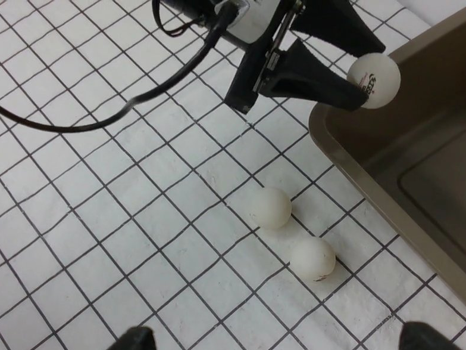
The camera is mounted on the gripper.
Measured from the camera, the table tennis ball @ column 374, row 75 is 39 cm away.
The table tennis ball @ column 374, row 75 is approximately 3 cm in width.
